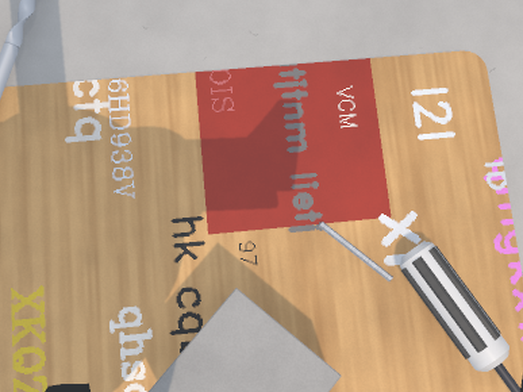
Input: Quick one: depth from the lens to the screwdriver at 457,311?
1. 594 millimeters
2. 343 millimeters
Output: 2.
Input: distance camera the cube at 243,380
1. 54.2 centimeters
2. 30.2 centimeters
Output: 2.
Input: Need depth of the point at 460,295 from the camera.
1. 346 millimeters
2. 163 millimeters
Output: 1.
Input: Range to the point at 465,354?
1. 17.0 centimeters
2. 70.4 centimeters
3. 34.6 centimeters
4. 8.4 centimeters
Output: 3.
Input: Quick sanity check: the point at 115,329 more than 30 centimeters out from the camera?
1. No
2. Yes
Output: 2.
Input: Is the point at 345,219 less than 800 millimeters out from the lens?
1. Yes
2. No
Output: 1.
